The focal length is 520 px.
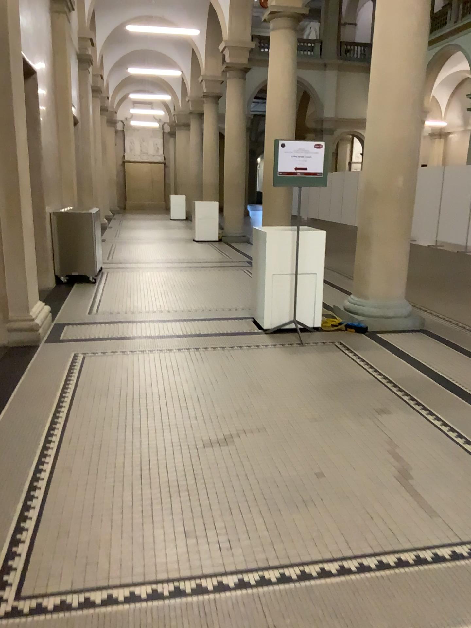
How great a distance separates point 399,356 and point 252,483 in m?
2.43

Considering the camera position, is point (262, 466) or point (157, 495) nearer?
point (157, 495)

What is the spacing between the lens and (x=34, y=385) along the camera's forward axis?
3777mm

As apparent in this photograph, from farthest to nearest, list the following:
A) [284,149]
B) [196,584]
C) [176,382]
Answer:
[284,149], [176,382], [196,584]

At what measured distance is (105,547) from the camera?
2105mm

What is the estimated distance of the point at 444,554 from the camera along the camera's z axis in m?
2.10

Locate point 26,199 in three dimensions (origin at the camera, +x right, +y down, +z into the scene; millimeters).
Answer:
(-1831, -991, 4578)

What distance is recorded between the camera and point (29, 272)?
15.5 ft

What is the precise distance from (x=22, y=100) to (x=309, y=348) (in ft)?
10.8

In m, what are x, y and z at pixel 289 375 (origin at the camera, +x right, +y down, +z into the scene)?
(0.41, 0.49, 4.05)

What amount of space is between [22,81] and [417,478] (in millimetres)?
4363

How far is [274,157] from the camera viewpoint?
15.5ft

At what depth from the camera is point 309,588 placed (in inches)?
75.5

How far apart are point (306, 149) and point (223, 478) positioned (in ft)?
10.4

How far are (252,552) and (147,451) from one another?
95 centimetres

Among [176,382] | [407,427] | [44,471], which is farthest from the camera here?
[176,382]

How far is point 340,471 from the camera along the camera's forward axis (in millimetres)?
2697

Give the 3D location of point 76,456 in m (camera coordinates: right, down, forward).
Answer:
(-0.85, 0.77, 2.78)

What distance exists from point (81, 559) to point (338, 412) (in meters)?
1.88

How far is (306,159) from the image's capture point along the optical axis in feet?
15.4

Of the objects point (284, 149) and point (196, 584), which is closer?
point (196, 584)

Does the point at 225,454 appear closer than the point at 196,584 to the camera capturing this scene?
No

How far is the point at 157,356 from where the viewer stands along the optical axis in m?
4.44
